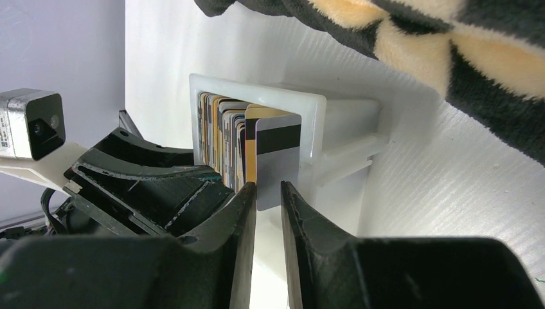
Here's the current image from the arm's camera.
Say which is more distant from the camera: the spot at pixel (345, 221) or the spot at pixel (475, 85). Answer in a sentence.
From the camera's viewpoint, the farther of the spot at pixel (345, 221) and the spot at pixel (475, 85) is the spot at pixel (345, 221).

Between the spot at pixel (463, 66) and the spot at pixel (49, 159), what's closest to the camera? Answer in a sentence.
The nearer to the camera, of the spot at pixel (463, 66) and the spot at pixel (49, 159), is the spot at pixel (463, 66).

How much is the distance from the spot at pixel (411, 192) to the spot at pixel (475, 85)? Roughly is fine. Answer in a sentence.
The direct distance between the spot at pixel (411, 192) and the spot at pixel (475, 85) works out to 10 cm.

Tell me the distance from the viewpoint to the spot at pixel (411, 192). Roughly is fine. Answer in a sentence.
By my estimate, the spot at pixel (411, 192) is 18 cm from the camera.

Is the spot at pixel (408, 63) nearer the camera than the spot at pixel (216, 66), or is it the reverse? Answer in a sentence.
Checking the spot at pixel (408, 63) against the spot at pixel (216, 66), the one with less depth is the spot at pixel (408, 63).

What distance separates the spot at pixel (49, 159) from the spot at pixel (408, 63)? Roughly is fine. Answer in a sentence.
The distance of the spot at pixel (49, 159) from the spot at pixel (408, 63) is about 24 cm.

